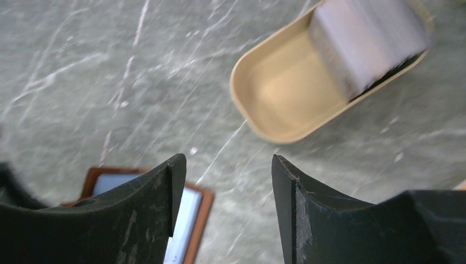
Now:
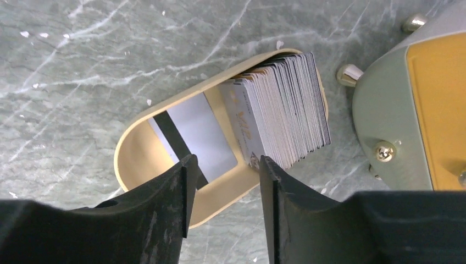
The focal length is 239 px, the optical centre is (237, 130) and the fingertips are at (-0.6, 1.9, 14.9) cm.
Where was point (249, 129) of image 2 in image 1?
[333, 52]
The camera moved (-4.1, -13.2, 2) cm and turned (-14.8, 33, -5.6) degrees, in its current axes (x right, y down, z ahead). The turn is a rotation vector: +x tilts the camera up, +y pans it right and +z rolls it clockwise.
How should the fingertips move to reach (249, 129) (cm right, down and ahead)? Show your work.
Same point in image 1: (333, 52)
Lens distortion: small
With the camera's turn undone = (333, 52) rotated by (14.8, -33, 5.6) degrees = (203, -13)
Shift in y = -13 - 129 = -142 px
Pixels from centre = -13 - 130 = -143 px
Depth = (focal length * move down - pixels from centre * move ahead) / shift = (239 * (-13.2) - (-143) * 2) / (-142) = (-3154.8 - (-286)) / (-142) = -2868.8 / (-142) = 20.2 cm
Right of the camera = (x - centre x) * depth / focal length = (249 - 237) * 20.2 / 239 = 1.0 cm
Down from the camera = (y - centre y) * depth / focal length = (129 - 130) * 20.2 / 239 = -0.1 cm
From the fingertips = (right, down, depth) - fingertips = (1.0, -0.1, 20.2) - (-0.6, 1.9, 14.9) = (1.6, -2.0, 5.3) cm
Would the fingertips close on that exact spot? no
